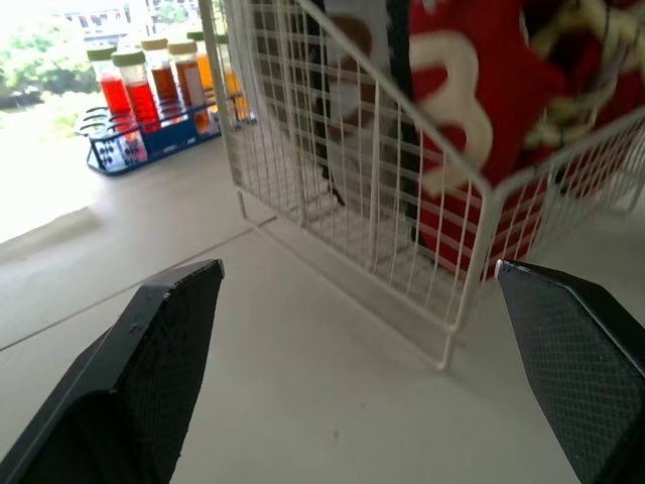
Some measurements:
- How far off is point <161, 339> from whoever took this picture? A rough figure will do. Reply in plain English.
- About 7 centimeters from the camera.
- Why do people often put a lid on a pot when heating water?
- A lid keeps the heat in, so the water boils sooner.
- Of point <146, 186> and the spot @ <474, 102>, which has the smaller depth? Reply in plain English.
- The spot @ <474, 102>, it seems.
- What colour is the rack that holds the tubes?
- Blue.
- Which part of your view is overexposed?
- The upper left, by the window.
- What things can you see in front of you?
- I can see a white wire basket holding red and other coloured packages, a rack of capped tubes with colourful contents, and my two black gripper fingers.
